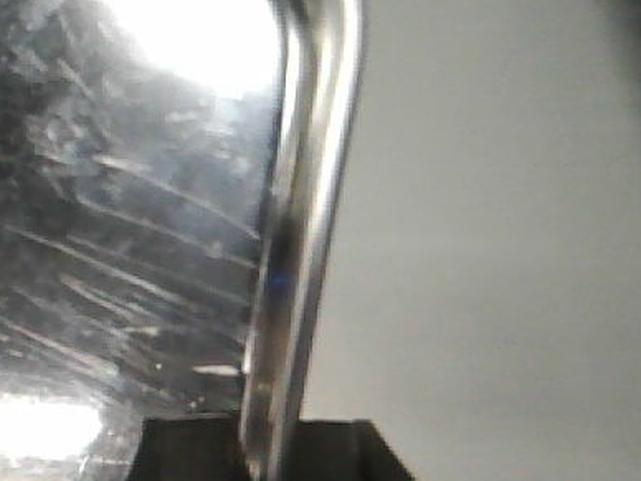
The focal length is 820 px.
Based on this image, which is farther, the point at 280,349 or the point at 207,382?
the point at 207,382

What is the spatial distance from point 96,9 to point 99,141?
0.03 m

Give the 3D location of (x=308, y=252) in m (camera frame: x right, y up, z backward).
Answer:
(-0.002, -0.002, -0.133)

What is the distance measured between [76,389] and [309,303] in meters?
0.06

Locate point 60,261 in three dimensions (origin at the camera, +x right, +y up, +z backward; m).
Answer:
(-0.053, -0.004, -0.162)

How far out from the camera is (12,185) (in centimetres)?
16.2

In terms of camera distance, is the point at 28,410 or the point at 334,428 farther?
the point at 28,410

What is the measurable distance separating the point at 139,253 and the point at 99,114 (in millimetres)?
29

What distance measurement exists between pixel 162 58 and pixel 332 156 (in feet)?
0.14

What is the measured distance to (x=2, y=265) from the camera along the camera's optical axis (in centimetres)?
16.2

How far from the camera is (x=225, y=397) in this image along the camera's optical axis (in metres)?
0.17

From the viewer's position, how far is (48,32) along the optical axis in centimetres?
15.9

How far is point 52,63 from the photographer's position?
0.525 ft

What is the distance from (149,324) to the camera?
16.2 centimetres

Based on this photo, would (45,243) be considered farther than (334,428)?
Yes

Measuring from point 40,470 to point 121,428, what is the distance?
18mm

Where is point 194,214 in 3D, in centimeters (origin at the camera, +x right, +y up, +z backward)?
(-2.5, 0.5, -16.1)

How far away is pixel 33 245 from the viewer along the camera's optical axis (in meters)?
0.16

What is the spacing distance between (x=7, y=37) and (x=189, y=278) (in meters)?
0.06

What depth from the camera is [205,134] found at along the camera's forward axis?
0.16 metres

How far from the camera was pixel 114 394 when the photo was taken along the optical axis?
0.17 m
